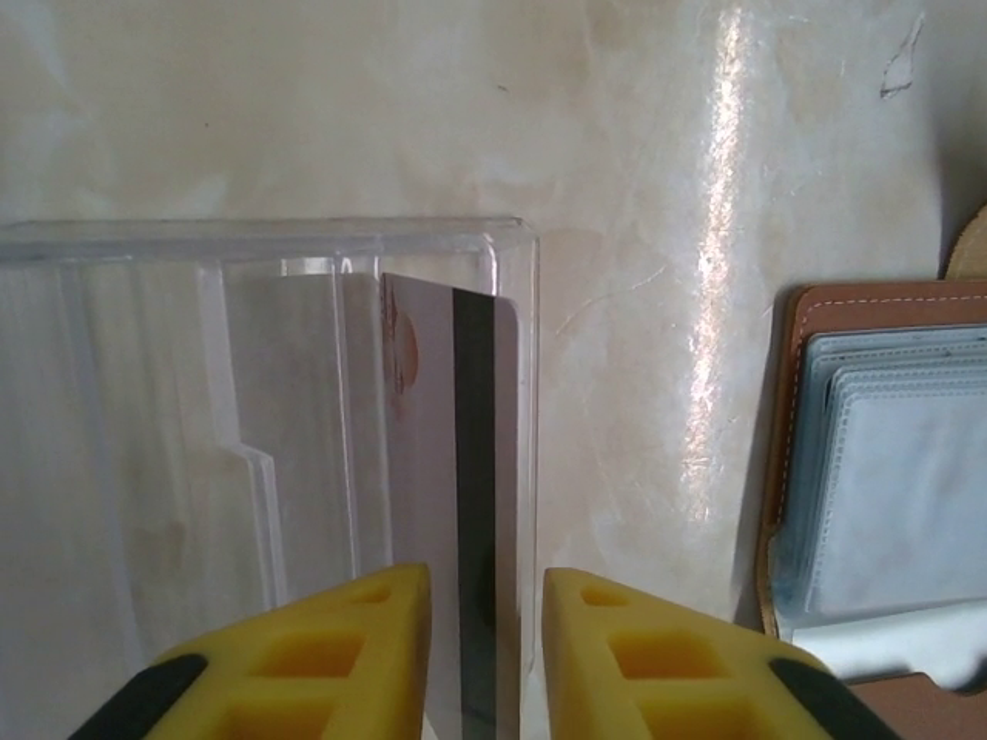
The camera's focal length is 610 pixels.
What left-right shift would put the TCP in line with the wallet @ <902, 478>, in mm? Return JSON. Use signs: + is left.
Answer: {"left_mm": -94}
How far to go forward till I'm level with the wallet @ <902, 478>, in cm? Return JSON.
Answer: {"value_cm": 4.4}
